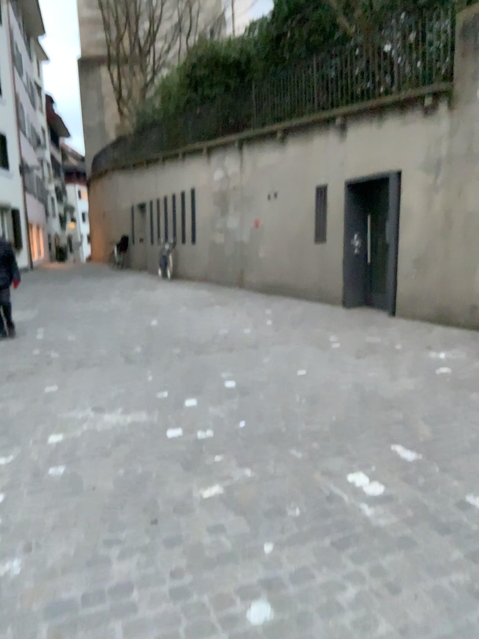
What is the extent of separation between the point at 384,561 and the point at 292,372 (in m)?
2.77

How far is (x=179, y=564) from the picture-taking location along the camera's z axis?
209 centimetres

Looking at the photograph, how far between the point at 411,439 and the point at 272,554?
140cm

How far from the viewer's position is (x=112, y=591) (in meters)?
1.95

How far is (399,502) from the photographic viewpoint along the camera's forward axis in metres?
2.46

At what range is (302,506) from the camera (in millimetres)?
2479

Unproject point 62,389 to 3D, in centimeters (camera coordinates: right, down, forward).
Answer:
(-158, 69, 477)

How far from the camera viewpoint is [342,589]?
1.89m

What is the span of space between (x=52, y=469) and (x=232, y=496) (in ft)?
3.84

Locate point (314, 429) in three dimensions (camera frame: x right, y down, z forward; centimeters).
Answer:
(49, 76, 346)

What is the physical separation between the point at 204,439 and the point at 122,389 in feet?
4.82

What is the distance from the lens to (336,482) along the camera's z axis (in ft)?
8.87

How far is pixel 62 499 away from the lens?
8.98 ft

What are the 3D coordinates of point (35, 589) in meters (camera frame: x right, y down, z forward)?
(-0.77, 1.04, 2.01)

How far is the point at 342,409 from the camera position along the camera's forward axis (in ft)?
12.5

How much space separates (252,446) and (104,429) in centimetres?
112

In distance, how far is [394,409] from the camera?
3717mm
